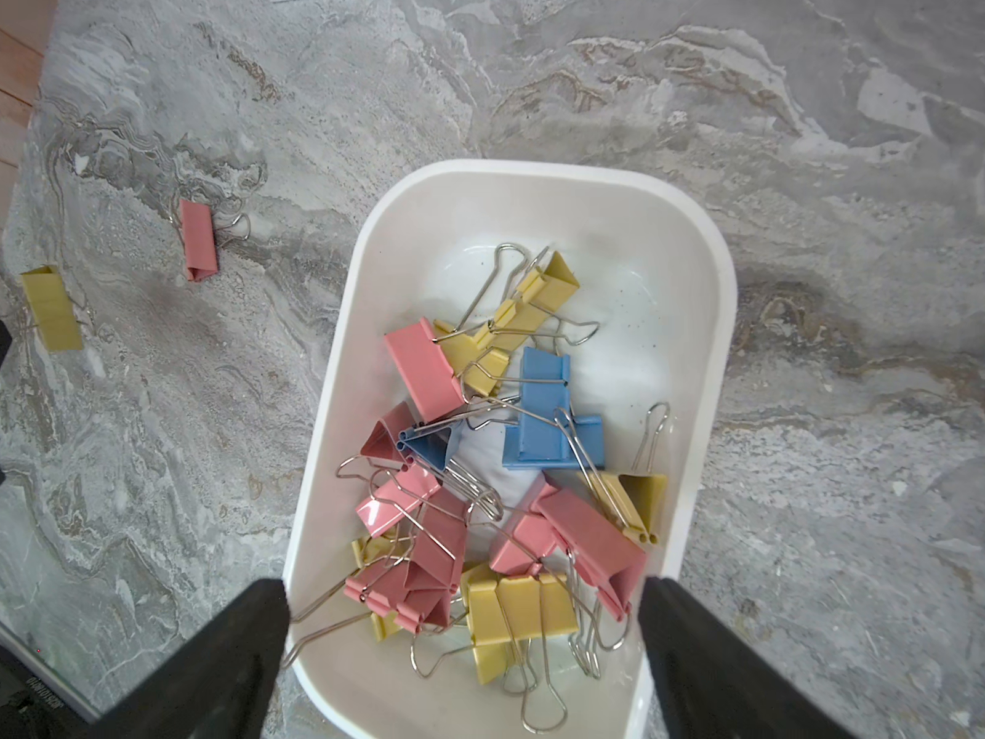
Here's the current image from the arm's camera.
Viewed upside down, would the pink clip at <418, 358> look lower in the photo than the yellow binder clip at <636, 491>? yes
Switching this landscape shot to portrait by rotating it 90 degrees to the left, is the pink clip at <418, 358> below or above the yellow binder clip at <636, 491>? below
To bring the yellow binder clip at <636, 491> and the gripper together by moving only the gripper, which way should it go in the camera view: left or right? right
